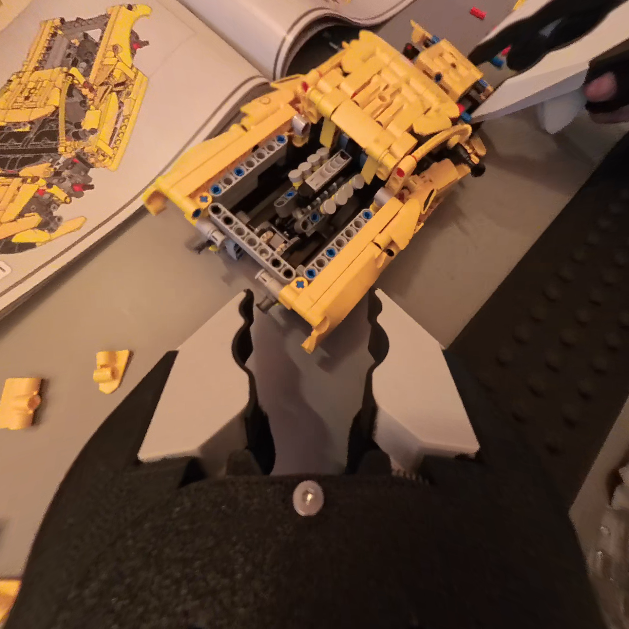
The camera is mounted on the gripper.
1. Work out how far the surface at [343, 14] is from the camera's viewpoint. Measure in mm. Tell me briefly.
About 201 millimetres.
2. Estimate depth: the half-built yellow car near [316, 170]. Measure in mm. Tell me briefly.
Somewhere near 152 millimetres.
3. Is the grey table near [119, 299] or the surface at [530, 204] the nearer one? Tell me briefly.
The grey table near [119, 299] is in front.
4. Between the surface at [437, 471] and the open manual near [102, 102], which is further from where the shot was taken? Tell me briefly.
The open manual near [102, 102] is the farther one.
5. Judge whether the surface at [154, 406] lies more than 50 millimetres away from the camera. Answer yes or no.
yes
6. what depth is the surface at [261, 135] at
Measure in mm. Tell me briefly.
139 millimetres, roughly.
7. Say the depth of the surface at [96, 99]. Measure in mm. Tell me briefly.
It's roughly 167 millimetres from the lens.
